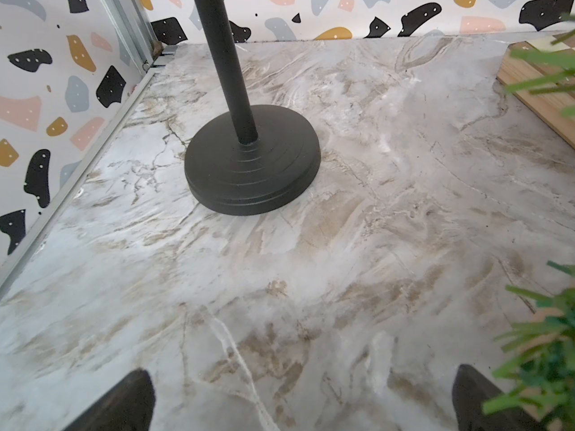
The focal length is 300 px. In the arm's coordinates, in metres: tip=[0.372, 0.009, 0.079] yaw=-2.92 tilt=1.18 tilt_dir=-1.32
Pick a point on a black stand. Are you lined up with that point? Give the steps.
Black stand: pixel (250, 160)
Where the gripper would land if lowered straight down: (315, 419)
Gap right in the picture ≈ -0.046 m
Gap up in the picture ≈ 0.162 m
Picture right, in the arm's axes = (cos(yaw), sin(yaw)) = (cos(-2.92), sin(-2.92)) = (-0.976, -0.220)
Picture up, in the arm's axes = (-sin(yaw), cos(yaw)) = (0.220, -0.976)
Move = gap right × picture right + gap up × picture up = -0.046 × (-0.976, -0.220) + 0.162 × (0.220, -0.976) = (0.081, -0.148) m
Target = tip + move = (0.372, 0.009) + (0.081, -0.148) = (0.453, -0.139) m
Distance to move = √(0.081² + (-0.148)²) = 0.169 m
Lined up (within 0.02 m)? 0.169 ≥ 0.02, so no
